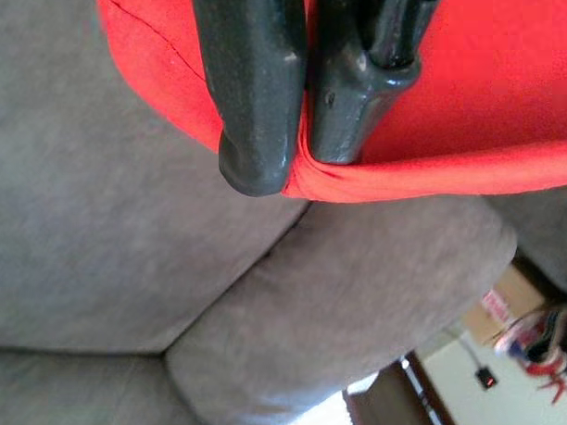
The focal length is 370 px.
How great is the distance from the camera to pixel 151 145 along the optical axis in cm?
34.8

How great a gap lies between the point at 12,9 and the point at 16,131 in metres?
0.090

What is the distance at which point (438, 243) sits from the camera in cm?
41.7

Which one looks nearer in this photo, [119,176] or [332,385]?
[119,176]

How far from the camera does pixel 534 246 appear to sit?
0.897 metres

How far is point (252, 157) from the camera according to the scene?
0.073 m

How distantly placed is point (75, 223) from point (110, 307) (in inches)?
6.37

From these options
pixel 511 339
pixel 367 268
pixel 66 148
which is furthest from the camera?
pixel 511 339

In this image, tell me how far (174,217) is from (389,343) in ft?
1.074

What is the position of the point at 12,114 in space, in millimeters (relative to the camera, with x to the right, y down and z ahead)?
(-216, -78, 294)

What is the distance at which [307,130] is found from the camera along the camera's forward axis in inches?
2.94

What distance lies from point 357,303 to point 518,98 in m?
0.386

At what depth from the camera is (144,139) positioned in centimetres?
34.2

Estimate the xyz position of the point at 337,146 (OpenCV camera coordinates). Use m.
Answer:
(0.011, -0.013, 0.072)

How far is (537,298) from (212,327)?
3.034 ft

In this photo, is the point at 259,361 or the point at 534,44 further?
the point at 259,361

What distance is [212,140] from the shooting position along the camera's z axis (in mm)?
104

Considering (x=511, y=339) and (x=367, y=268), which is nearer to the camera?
(x=367, y=268)

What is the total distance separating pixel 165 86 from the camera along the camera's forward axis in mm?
94

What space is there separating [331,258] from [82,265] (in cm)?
28.5

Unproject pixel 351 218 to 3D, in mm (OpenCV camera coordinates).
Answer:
(80, 7, 429)

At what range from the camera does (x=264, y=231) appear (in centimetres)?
47.6

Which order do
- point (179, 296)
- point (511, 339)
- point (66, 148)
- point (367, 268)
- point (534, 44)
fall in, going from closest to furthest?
point (534, 44) < point (66, 148) < point (367, 268) < point (179, 296) < point (511, 339)
